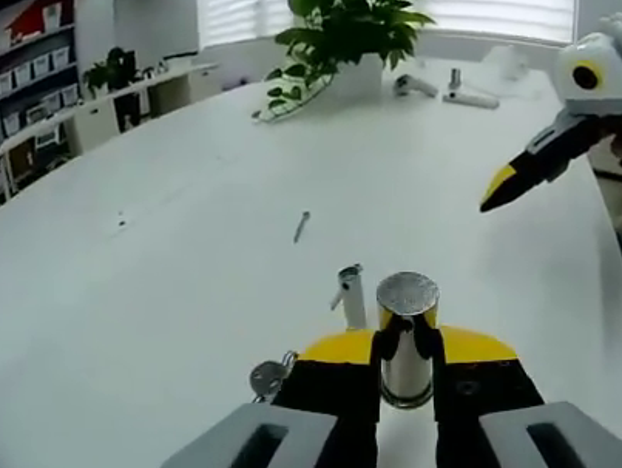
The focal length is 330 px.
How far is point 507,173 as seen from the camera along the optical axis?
0.25 metres

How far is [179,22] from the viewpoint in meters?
3.48

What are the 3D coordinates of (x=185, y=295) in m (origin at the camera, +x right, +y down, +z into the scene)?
(-0.120, 0.059, 0.290)

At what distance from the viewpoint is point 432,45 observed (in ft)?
6.44

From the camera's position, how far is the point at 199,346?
9.47 inches

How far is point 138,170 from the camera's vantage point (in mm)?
576

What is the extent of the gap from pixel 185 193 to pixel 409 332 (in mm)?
434

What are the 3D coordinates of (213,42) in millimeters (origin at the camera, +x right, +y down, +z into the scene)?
(-1296, -2141, 3305)

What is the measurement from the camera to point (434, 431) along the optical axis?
0.16 metres

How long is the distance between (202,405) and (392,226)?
0.25 metres

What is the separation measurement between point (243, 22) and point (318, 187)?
11.113ft

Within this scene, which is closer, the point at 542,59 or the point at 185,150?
the point at 185,150

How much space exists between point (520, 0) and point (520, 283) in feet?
7.52

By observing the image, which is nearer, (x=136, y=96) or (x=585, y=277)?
(x=585, y=277)

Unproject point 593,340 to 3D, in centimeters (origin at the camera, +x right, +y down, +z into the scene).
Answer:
(19.9, 9.1, 16.8)

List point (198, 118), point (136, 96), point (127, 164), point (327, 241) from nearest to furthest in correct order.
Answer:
point (327, 241) → point (127, 164) → point (198, 118) → point (136, 96)

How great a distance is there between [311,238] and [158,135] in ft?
2.13

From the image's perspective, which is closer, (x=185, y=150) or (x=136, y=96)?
(x=185, y=150)

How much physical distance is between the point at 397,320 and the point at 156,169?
588 millimetres

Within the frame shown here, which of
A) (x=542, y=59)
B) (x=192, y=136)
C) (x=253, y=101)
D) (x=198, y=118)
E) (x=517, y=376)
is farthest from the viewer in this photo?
(x=542, y=59)

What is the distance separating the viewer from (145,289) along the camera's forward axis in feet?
0.99

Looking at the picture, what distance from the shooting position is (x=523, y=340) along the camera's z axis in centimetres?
19.2

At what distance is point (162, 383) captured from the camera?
0.700 ft
